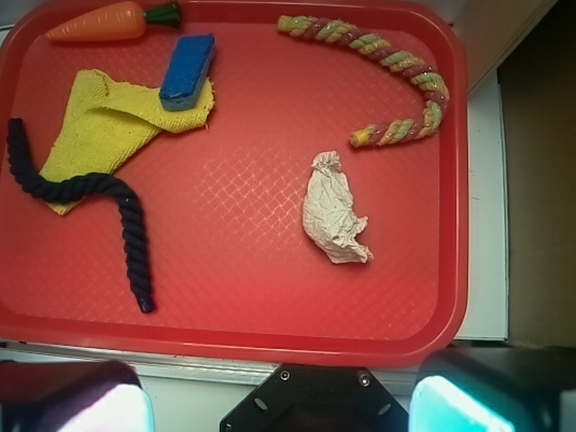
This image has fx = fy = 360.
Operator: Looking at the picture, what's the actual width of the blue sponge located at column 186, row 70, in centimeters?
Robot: It's about 3 centimeters across.
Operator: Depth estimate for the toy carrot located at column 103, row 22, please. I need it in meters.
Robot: Looks like 0.29 meters.
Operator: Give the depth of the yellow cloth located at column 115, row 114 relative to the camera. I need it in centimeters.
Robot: The yellow cloth located at column 115, row 114 sits about 29 centimeters away.
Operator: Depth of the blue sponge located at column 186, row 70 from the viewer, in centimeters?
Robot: Close to 27 centimeters.
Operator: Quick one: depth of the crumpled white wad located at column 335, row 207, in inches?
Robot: 10 inches from the camera.
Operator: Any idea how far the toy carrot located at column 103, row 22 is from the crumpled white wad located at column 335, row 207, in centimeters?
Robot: roughly 25 centimeters
